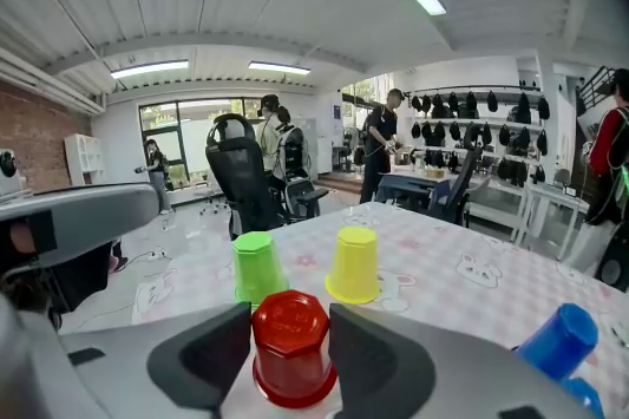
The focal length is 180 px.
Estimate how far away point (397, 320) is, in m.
0.072
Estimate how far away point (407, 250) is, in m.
0.283
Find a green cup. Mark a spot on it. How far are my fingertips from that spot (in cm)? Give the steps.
Where the fingertips would meet: at (278, 300), depth ≈ 10.7 cm
Green cup: at (256, 266), depth ≈ 19.0 cm
Forward = object depth - fingertip depth = 19.0 - 10.7 = 8.3 cm
Right of the fingertips ≈ -2.9 cm
Down from the fingertips ≈ 0.1 cm
Straight-line distance = √(forward² + right² + down²) = √(8.3² + (-2.9)² + 0.1²) = 8.8 cm
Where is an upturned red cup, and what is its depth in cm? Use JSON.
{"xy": [292, 362], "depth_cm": 7.8}
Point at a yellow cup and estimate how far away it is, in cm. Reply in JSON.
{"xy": [355, 263], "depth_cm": 18.5}
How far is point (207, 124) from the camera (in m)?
3.880
